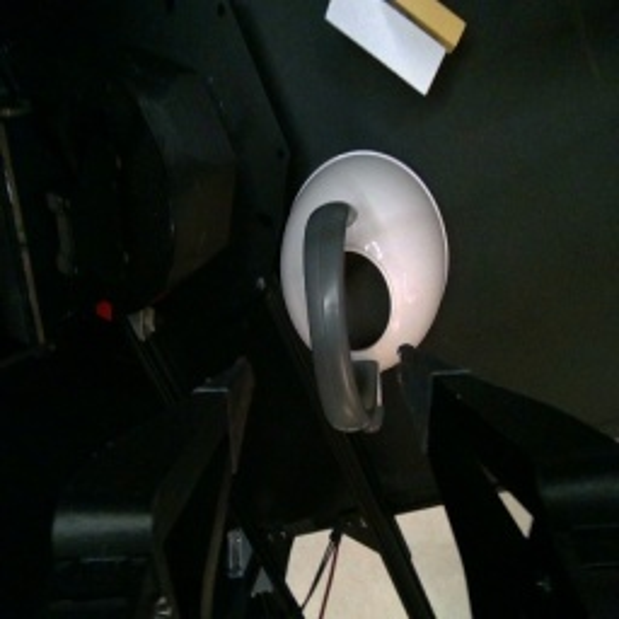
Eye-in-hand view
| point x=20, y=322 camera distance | 210 mm |
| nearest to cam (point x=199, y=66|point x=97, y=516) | point x=97, y=516 |
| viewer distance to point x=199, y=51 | 267 mm |
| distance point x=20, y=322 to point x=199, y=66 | 170 mm |
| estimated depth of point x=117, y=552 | 70 mm |
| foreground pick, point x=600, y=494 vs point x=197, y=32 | point x=600, y=494 |
